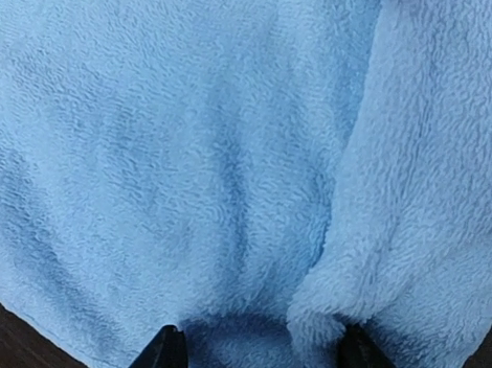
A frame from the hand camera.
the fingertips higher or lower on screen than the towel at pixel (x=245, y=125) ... lower
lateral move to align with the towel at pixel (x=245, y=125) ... 4 mm to the left
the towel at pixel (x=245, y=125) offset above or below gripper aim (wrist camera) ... 54 mm up
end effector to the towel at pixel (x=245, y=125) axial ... 30 mm
